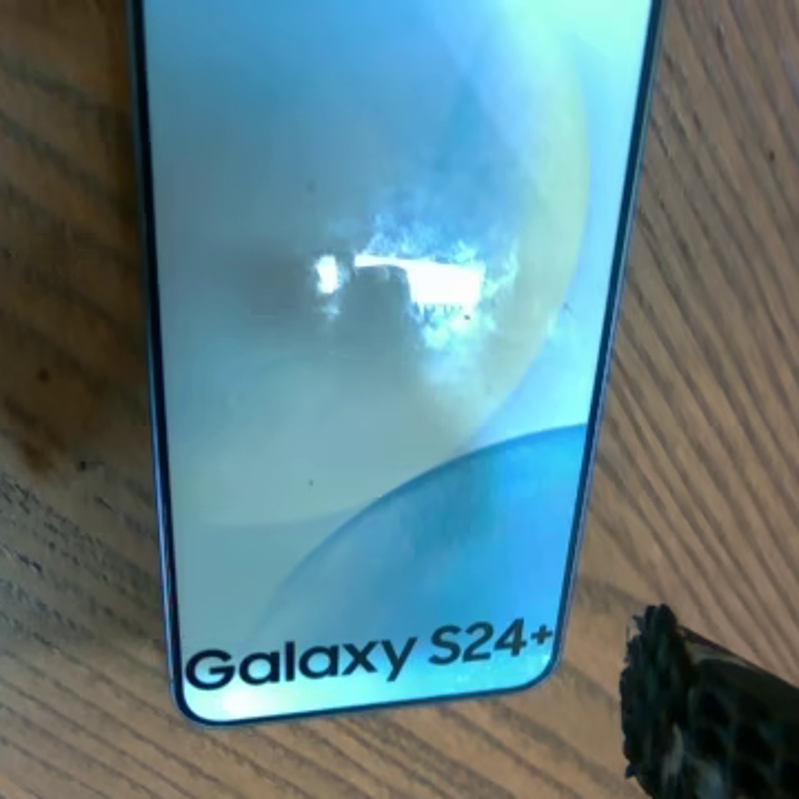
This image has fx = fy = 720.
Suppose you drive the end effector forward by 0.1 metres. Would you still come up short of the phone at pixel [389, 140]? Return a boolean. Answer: False
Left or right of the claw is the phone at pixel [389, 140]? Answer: Right.
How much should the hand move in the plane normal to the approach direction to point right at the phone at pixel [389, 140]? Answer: Right 0.015 metres, then up 0.060 metres.
